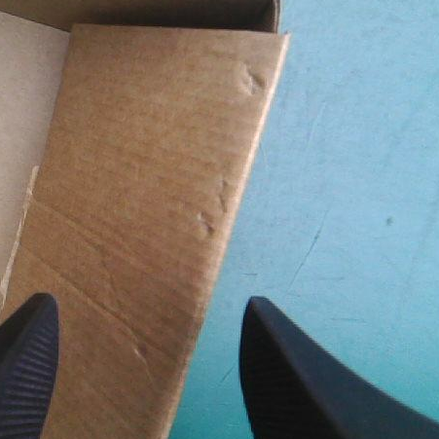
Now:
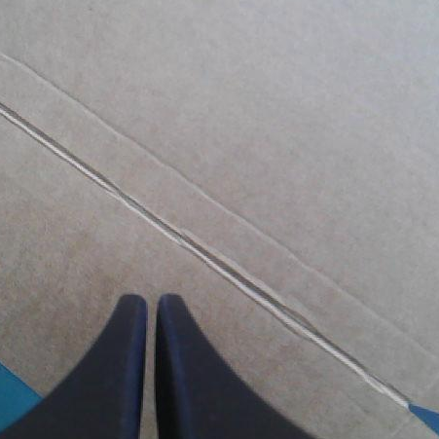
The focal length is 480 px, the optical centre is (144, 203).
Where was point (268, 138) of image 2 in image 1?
out of view
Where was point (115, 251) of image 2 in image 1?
out of view
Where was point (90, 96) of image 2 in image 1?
out of view
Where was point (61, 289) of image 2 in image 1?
out of view
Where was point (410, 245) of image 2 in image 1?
out of view
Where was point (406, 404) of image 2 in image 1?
out of view
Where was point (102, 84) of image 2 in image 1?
out of view
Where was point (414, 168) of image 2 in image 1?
out of view
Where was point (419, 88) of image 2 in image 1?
out of view
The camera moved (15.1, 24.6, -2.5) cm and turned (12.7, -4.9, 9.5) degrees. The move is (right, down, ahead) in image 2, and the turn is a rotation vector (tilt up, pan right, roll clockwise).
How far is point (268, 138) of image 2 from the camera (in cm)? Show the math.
In image 1: out of view, so can't triangulate
Depth by eye: about 22.5 cm
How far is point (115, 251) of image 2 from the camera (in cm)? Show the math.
In image 1: out of view, so can't triangulate
Depth by eye: about 22.3 cm
